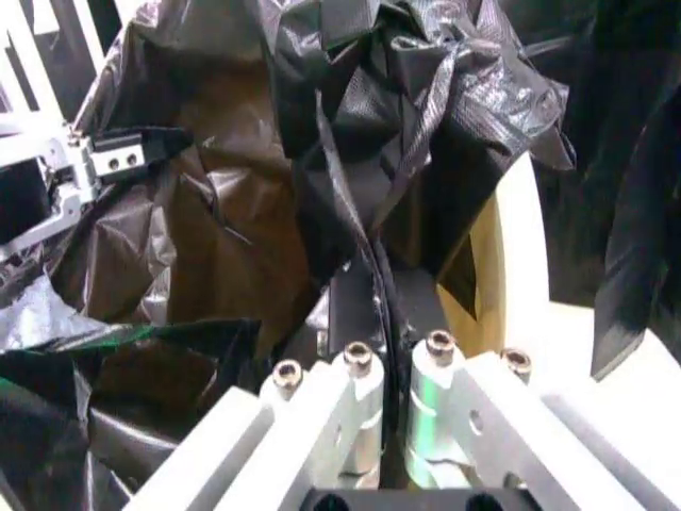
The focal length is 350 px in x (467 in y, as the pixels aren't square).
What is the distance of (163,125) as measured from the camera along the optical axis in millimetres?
233

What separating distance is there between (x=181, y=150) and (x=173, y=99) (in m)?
0.027

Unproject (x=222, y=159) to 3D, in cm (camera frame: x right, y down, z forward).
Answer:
(-8.3, -5.5, 25.4)

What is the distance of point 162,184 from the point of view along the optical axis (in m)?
0.242

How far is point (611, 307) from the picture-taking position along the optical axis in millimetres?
323

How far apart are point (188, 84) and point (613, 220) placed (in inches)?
14.19

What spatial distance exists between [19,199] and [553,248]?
1.403 feet

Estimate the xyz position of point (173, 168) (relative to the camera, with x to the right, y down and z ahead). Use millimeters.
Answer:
(-115, -48, 245)

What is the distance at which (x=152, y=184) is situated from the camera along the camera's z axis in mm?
238

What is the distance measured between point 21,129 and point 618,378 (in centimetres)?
59.5

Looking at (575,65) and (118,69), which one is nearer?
(118,69)

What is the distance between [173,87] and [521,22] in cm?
28.3

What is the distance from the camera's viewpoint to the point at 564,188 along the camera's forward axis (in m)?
0.328

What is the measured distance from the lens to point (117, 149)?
207 mm

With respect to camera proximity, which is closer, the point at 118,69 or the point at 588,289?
the point at 118,69

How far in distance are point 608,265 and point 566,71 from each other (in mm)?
140

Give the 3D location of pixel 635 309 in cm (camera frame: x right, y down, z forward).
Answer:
(28.9, 3.6, 32.6)

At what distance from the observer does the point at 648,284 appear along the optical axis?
1.028 feet

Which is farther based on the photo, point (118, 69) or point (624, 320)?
point (624, 320)

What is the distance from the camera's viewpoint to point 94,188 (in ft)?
0.656

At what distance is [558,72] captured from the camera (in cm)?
29.5
